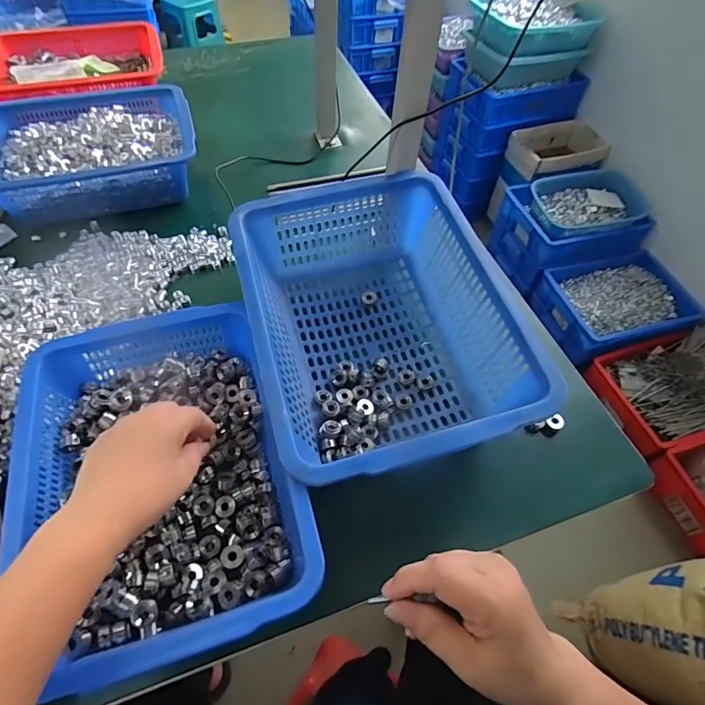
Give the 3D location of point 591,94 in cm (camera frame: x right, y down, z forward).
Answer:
(119.2, -129.0, 219.1)

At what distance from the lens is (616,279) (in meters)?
1.559

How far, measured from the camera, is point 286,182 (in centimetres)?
76.4

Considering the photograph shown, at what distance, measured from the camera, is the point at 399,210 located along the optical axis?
0.590 metres

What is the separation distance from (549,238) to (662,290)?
435 mm

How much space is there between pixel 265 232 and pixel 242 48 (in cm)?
79.0

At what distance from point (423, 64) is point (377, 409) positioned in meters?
0.378

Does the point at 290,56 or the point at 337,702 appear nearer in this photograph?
the point at 337,702

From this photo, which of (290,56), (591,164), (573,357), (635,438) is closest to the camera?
(290,56)

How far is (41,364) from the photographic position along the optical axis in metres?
0.427

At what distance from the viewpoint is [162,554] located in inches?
15.27

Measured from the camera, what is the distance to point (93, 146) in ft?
2.270

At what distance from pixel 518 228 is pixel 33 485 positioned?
1.620 meters

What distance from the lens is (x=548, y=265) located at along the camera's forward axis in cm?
156.1

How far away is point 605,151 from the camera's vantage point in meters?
1.803

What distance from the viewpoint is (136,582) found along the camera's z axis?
1.198ft

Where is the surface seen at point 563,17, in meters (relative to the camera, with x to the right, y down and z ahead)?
(0.785, -1.247, 1.632)

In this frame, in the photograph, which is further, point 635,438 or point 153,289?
point 635,438

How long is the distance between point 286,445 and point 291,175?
0.561 m

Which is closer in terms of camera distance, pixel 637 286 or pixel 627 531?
pixel 627 531

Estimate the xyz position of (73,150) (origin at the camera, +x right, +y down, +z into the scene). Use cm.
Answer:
(-43.6, -31.7, 68.7)

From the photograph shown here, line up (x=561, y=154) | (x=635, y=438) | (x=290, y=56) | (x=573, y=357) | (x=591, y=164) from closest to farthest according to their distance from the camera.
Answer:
(x=290, y=56), (x=635, y=438), (x=573, y=357), (x=561, y=154), (x=591, y=164)

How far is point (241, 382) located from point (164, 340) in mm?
104
